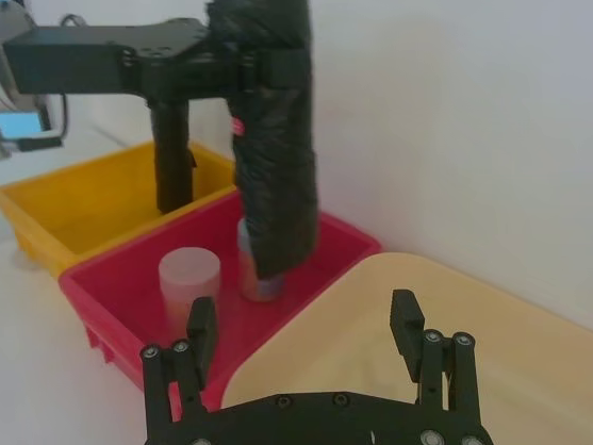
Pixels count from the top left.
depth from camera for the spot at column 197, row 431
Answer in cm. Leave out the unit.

10.7

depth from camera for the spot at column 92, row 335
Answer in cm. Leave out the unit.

34.7

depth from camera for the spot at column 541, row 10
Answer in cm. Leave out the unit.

27.6

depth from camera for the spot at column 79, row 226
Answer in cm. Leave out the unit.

50.0

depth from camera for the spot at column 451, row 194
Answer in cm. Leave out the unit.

36.7

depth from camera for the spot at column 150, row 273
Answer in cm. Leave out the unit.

40.4

